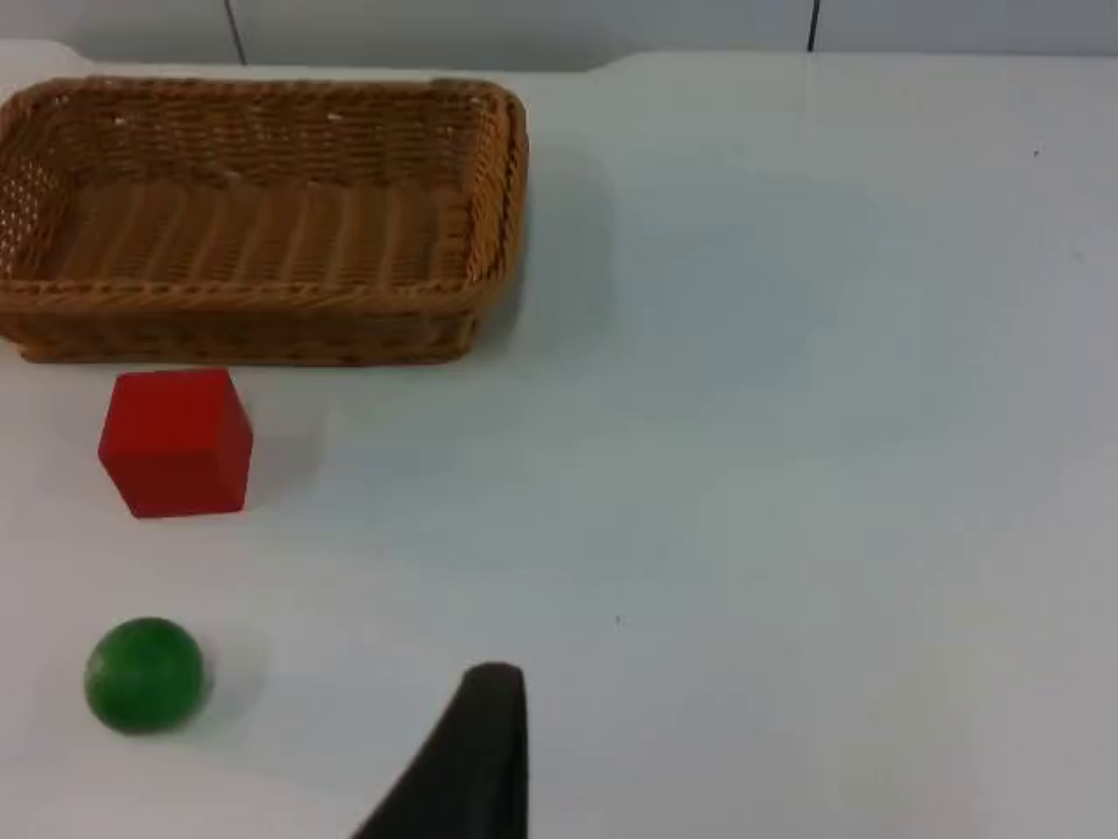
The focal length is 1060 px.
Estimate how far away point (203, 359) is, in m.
0.553
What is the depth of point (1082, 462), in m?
0.509
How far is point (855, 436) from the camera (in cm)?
52.2
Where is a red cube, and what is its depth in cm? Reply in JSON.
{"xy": [177, 443], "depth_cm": 46.0}
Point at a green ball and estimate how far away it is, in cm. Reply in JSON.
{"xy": [145, 672], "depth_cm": 40.4}
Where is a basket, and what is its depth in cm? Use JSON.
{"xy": [247, 334], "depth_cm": 52.7}
